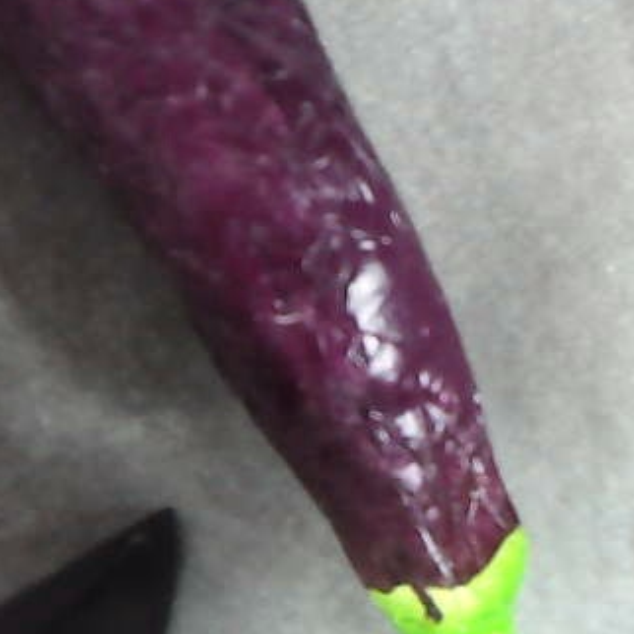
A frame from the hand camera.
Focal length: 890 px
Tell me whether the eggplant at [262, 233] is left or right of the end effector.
Left, judging by the image.

